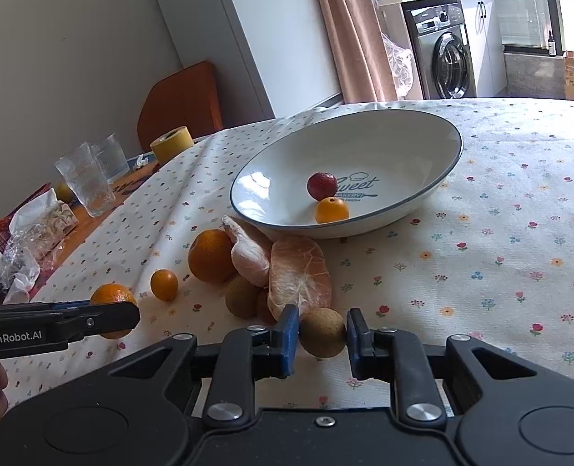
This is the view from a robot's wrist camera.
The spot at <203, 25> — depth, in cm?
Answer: The spot at <203, 25> sits about 103.4 centimeters away.
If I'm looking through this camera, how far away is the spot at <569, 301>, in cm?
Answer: 13.8 centimeters or so.
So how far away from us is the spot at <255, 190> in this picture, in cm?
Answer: About 31.9 centimeters.
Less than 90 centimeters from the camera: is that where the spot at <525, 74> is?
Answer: No.
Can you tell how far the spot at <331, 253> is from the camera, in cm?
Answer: The spot at <331, 253> sits about 24.7 centimeters away.
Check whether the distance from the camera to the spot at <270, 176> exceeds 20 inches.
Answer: No.
